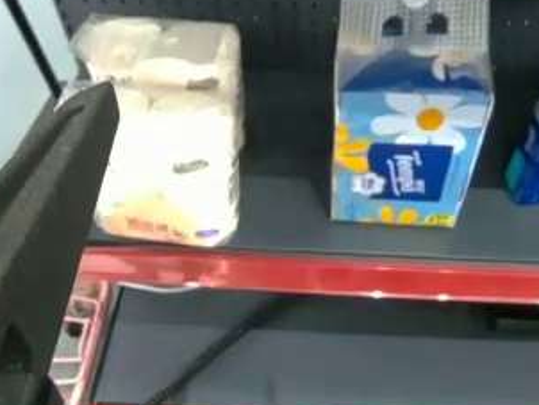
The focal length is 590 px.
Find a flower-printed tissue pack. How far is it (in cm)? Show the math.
Location: (413, 57)
Edge pixels: (335, 103), (491, 106)
Size in the image = sqrt((491 - 335)**2 + (106 - 103)**2) = 156 px
True size ~ 13.2 cm
Distance from the camera = focal length * true size / size in the image = 590 * 13.2 / 156 = 49.9 cm
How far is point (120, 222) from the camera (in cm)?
61.3
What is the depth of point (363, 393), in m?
0.908
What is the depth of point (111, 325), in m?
0.985
